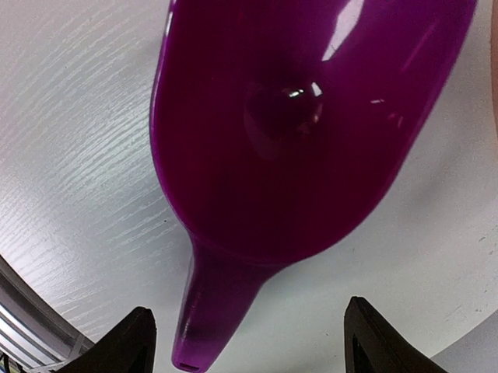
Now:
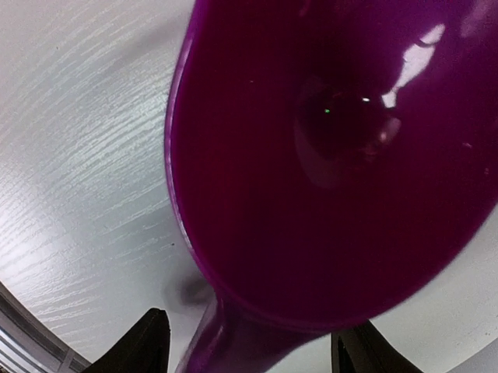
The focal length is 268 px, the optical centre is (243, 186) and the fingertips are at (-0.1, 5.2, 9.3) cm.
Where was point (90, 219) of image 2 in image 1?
[96, 204]
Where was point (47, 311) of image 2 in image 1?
[58, 296]
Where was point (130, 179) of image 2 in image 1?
[128, 168]
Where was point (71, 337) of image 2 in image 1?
[80, 320]
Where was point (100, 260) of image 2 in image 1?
[105, 240]
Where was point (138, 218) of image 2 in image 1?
[136, 200]
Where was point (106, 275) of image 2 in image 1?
[111, 254]
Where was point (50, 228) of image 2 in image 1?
[62, 216]
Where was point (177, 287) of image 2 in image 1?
[174, 263]
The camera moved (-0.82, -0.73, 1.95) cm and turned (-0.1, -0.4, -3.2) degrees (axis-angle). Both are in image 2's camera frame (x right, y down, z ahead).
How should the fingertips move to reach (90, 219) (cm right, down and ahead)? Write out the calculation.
Match in image 1: (96, 204)
Lens distortion: too large to triangulate
Depth ~ 8.0 cm
Right of the camera ~ -5.2 cm
Down from the camera ~ 1.1 cm
From the fingertips = (right, down, depth) - fingertips = (-5.2, 1.1, 8.0) - (-0.1, 5.2, 9.3) = (-5.1, -4.1, -1.3) cm
Is that point where the fingertips would close? no
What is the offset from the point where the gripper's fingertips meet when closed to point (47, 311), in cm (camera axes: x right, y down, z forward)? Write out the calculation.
Match in image 1: (58, 296)
Lens distortion: too large to triangulate
Depth ~ 10.3 cm
Right of the camera ~ -10.3 cm
Down from the camera ~ 6.5 cm
From the fingertips = (right, down, depth) - fingertips = (-10.3, 6.5, 10.3) - (-0.1, 5.2, 9.3) = (-10.2, 1.3, 1.0) cm
Is that point where the fingertips would close? no
